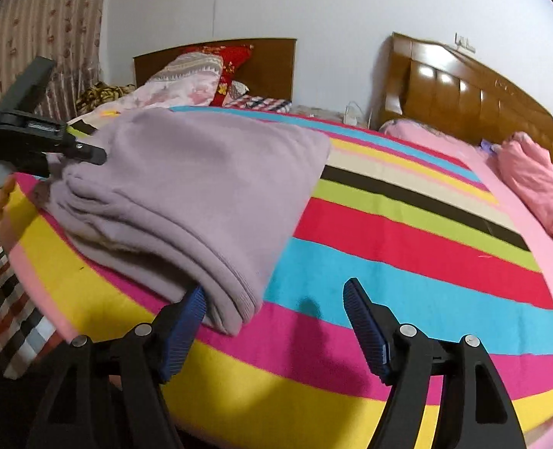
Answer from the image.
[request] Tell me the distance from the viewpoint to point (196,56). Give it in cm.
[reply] I'd estimate 114.1 centimeters.
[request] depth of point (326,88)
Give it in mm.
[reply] The depth is 1360 millimeters.
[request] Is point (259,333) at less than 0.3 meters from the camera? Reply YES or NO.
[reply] YES
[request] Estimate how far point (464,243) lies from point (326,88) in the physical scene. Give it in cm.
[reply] It comes to 148.2 centimeters.
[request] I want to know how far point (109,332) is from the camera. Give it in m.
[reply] Close to 0.110 meters.
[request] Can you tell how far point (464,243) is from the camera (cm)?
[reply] Somewhere near 20.0 centimeters.
